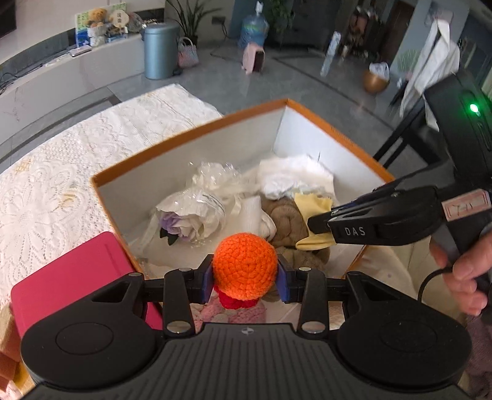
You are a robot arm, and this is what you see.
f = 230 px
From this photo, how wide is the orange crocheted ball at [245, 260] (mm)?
Roughly 35 millimeters.

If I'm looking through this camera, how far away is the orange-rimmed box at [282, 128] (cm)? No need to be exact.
It's about 36 centimeters away.

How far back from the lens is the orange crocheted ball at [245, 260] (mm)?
Maybe 118 millimeters.

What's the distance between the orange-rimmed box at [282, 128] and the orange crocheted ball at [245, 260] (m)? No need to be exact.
roughly 0.29 meters

